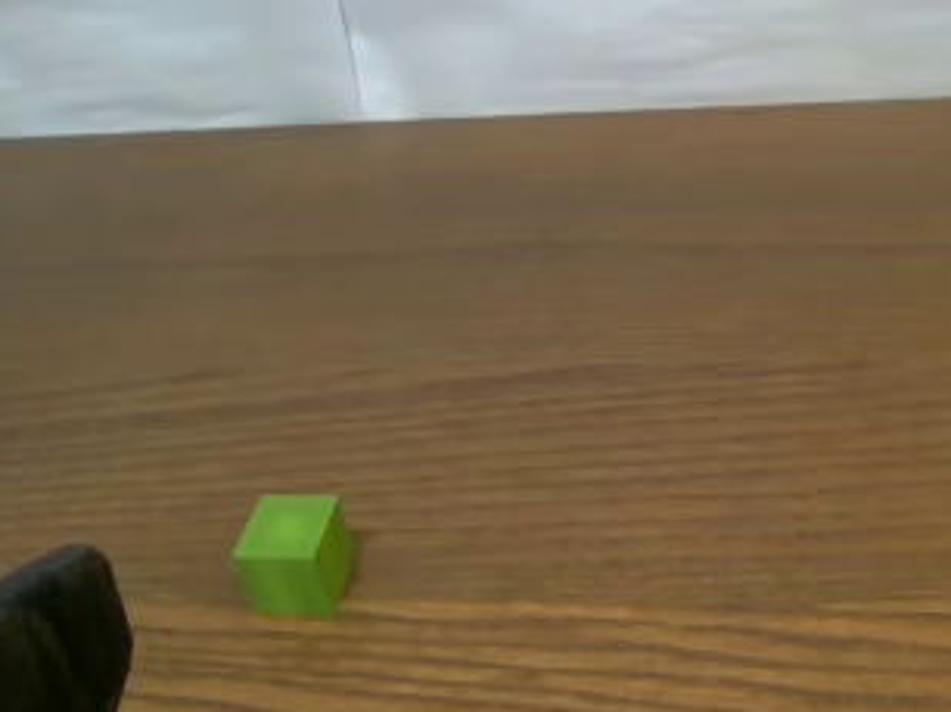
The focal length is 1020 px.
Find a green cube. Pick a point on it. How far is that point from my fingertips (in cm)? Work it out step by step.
Where the fingertips would meet: at (624, 599), depth ≈ 9.8 cm
Green cube: at (296, 545), depth ≈ 31.0 cm
Ahead = object depth − fingertip depth = 31.0 − 9.8 = 21.2 cm
Right of the fingertips ≈ -9.9 cm
Down from the fingertips ≈ 4.7 cm
Distance = √(ahead² + right² + down²) = √(21.2² + (-9.9)² + 4.7²) = 23.9 cm
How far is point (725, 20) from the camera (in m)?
0.602
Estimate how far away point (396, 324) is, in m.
0.455
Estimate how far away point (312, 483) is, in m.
0.371
